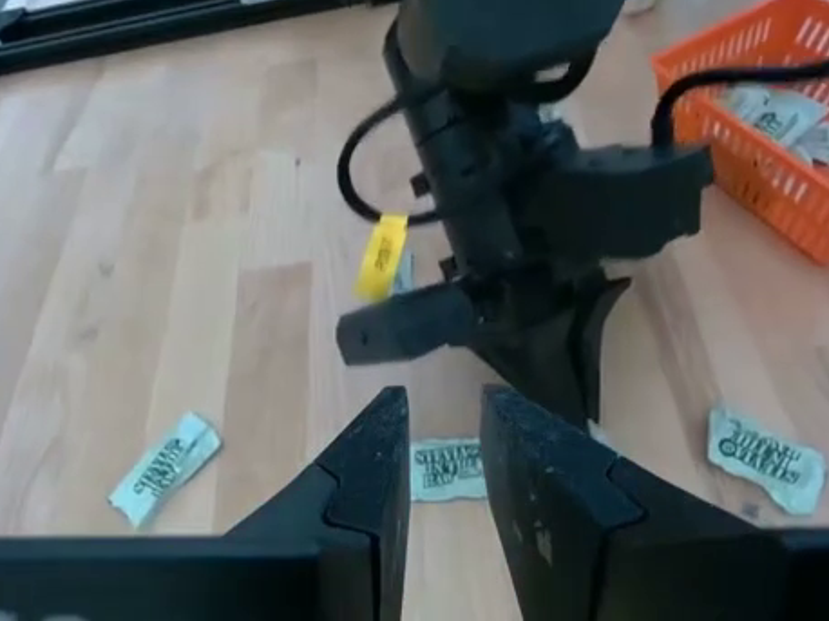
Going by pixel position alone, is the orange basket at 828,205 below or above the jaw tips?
Above
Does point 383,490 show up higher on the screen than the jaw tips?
No
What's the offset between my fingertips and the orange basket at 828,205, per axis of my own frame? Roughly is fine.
Right 8in; up 0in; forward 7in
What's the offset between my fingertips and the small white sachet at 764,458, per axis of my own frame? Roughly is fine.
Right 6in; down 4in; forward 5in
